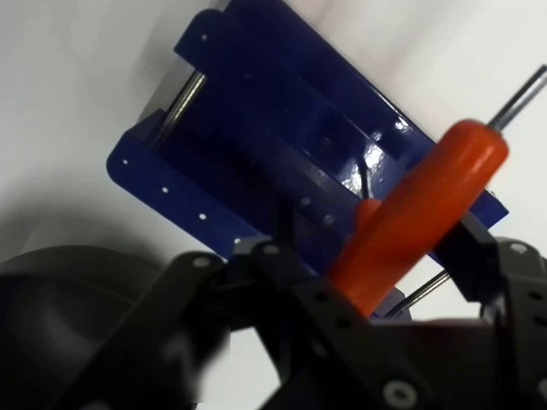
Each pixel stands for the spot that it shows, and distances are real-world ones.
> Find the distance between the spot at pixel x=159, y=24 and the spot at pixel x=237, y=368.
31.2 centimeters.
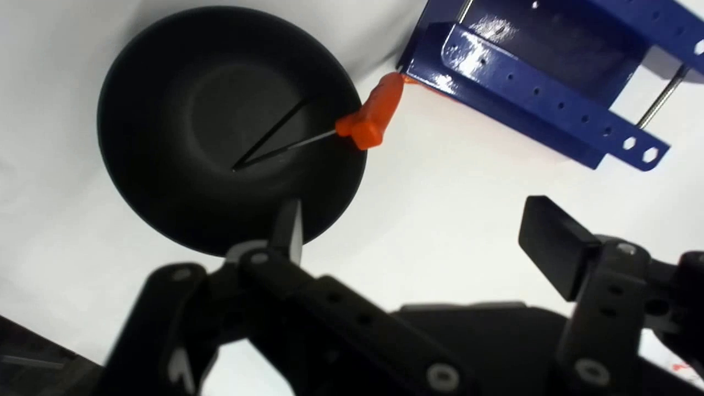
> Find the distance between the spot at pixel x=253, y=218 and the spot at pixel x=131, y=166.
11.0 centimeters.
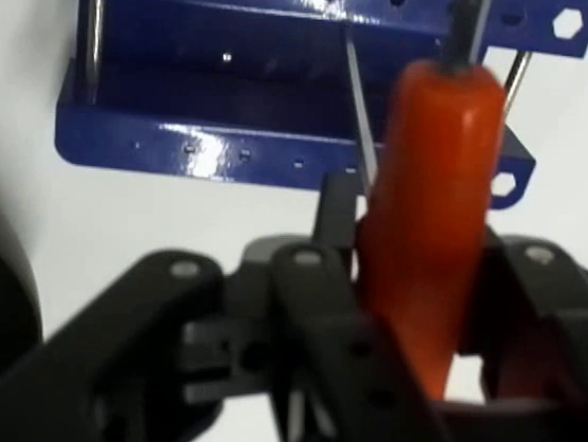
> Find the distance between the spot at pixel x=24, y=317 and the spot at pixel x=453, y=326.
32.4 centimeters.
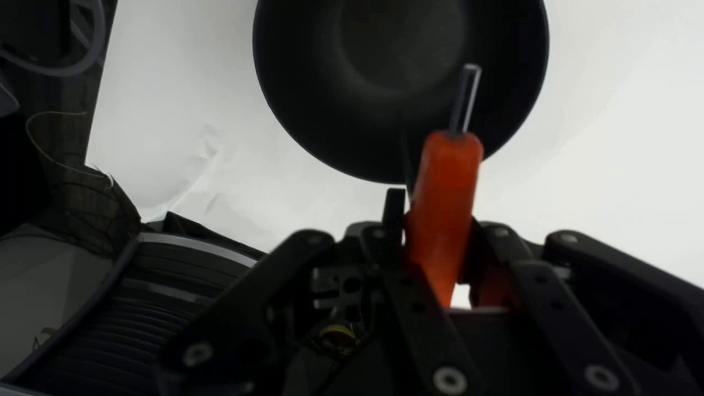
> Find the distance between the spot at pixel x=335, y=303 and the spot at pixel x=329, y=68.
27.6 centimeters.
